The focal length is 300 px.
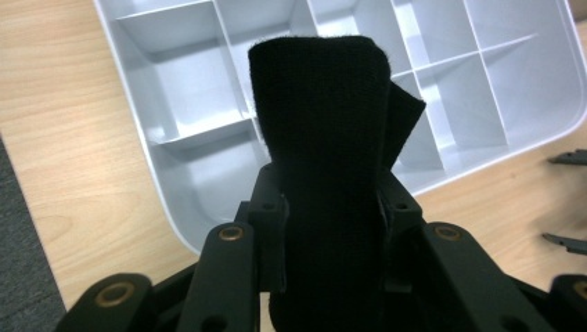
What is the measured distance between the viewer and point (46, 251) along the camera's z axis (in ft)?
0.692

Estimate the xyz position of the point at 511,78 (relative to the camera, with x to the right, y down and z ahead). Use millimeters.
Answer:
(199, -79, 269)

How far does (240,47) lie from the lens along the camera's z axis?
0.811 feet

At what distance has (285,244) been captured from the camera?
0.086 metres

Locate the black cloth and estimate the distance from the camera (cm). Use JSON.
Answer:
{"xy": [326, 159], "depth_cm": 7.8}

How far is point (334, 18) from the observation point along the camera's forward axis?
0.264m

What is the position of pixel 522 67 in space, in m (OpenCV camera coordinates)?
(0.201, -0.086, 0.259)

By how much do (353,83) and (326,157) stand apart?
0.019 m

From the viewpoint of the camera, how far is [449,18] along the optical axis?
246mm

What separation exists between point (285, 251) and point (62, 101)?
0.733 ft

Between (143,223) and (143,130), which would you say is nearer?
(143,130)

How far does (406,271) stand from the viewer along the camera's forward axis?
8.0cm

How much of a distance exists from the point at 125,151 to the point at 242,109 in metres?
0.094

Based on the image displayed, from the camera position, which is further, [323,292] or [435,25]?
[435,25]

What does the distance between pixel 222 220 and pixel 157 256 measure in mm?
55

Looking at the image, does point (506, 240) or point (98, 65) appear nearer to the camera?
point (98, 65)

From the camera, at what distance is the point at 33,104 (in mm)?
213

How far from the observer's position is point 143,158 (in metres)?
0.228
